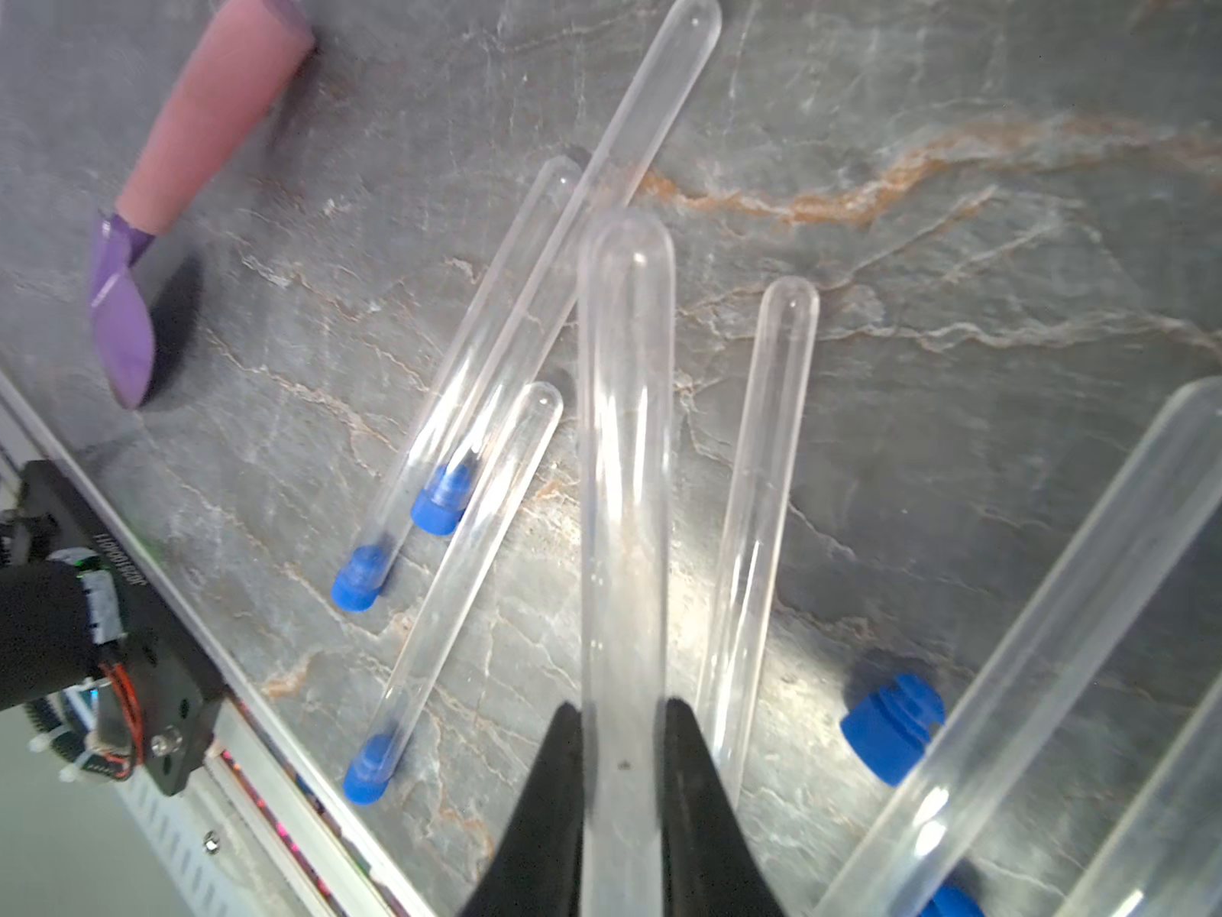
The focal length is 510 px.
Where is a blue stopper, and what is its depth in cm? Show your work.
Pixel: (893, 720)
Edge pixels: (862, 760), (932, 689)
Span in pixels = √((932 − 862)² + (760 − 689)²) = 100 px
Real span ≈ 2.1 cm
Distance = focal length × real span / span in pixels = 510 × 2.1 / 100 = 10.7 cm
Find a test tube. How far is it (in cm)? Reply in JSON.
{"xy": [1204, 437], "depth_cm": 9.9}
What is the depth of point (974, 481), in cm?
11.5
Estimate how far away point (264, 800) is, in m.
0.236
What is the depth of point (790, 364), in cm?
13.0
